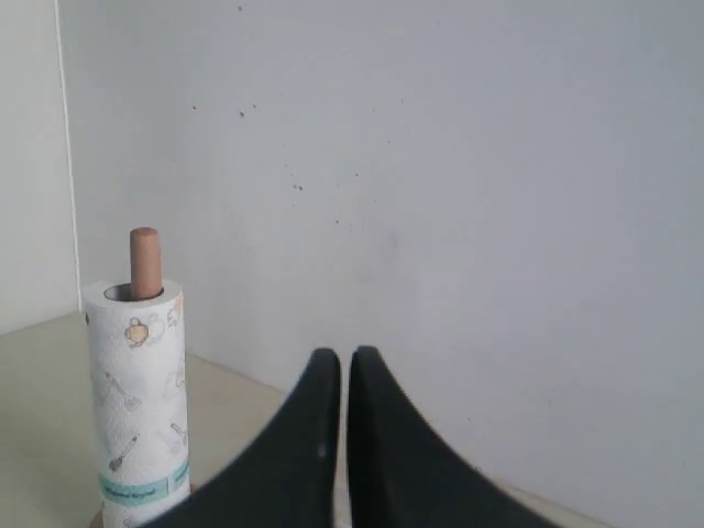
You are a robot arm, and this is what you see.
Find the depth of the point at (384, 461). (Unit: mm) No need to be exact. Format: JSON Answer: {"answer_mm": 75}
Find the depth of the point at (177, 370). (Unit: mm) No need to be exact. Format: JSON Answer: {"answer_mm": 501}
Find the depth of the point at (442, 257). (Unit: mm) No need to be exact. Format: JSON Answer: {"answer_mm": 664}
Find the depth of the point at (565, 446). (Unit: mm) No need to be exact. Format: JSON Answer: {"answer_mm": 632}
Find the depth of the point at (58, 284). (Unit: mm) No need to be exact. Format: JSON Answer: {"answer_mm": 1062}
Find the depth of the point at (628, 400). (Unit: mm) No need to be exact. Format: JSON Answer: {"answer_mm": 583}
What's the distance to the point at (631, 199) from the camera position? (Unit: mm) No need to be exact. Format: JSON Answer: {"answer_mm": 537}
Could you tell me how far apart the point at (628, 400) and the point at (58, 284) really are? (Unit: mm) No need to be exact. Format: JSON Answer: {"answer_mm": 990}
